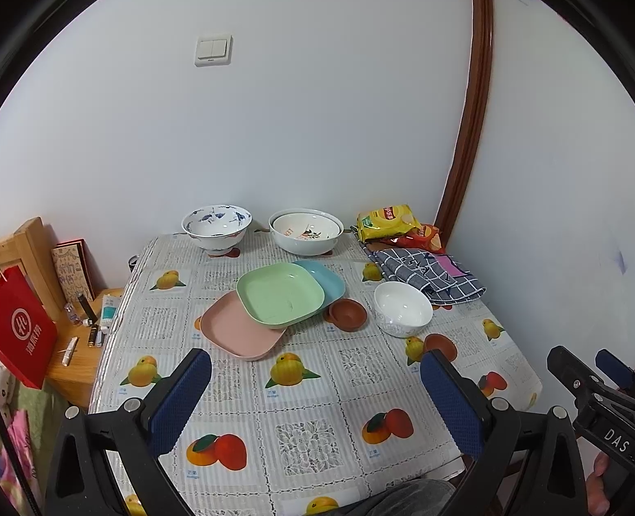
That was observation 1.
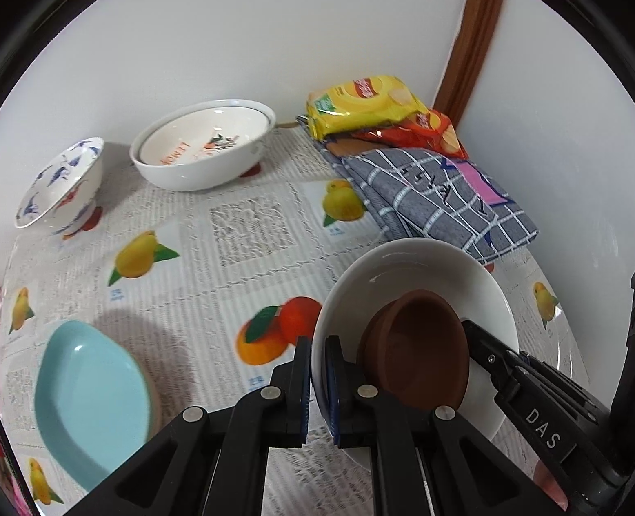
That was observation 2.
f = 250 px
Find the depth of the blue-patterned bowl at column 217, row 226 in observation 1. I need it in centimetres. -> 64.8 cm.
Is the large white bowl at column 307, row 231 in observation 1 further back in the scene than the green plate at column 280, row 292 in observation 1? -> Yes.
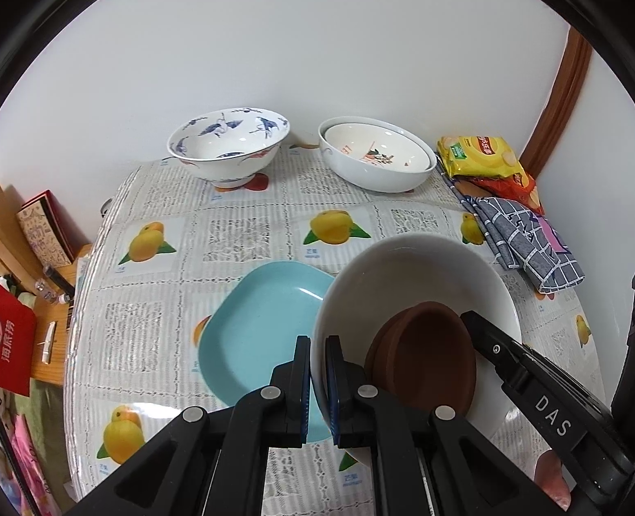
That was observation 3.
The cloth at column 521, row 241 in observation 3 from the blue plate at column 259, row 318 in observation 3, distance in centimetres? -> 37.6 cm.
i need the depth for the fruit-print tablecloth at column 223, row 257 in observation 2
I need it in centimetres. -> 23.5 cm.
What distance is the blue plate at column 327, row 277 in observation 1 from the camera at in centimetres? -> 54.4 cm.
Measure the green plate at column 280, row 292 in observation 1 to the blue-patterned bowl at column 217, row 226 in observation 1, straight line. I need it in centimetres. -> 31.9 cm.
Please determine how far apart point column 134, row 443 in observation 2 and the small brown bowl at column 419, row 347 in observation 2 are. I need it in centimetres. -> 22.6 cm.
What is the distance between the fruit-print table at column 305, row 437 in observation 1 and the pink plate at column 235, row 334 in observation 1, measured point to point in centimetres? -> 20.7 cm.
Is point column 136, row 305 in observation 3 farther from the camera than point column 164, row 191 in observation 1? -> No.
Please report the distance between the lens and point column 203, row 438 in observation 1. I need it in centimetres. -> 24.2 cm.
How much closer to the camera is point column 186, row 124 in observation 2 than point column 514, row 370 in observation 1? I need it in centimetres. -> 7.2 cm.
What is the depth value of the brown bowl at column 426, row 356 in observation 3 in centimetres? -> 11.9 cm.
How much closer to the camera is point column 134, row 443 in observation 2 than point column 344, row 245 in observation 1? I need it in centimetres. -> 58.9 cm.
